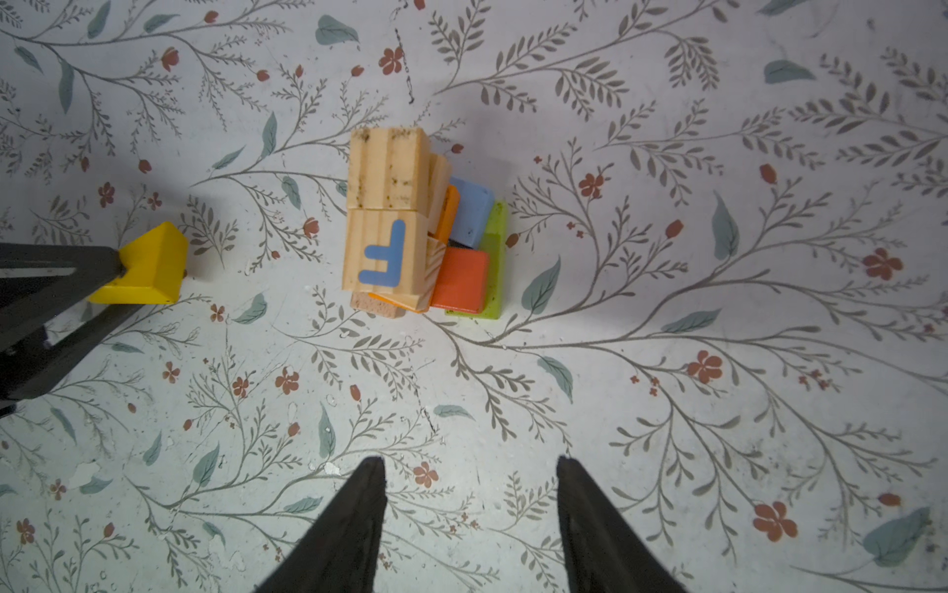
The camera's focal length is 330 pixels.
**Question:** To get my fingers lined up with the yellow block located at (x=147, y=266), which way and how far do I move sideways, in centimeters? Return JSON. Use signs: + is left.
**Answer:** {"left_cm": 18.3}

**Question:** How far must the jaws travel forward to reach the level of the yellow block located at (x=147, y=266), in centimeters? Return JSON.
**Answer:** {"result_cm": 11.5}

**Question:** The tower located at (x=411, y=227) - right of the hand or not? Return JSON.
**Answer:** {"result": false}

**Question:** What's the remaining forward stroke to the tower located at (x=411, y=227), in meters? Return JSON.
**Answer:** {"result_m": 0.060}

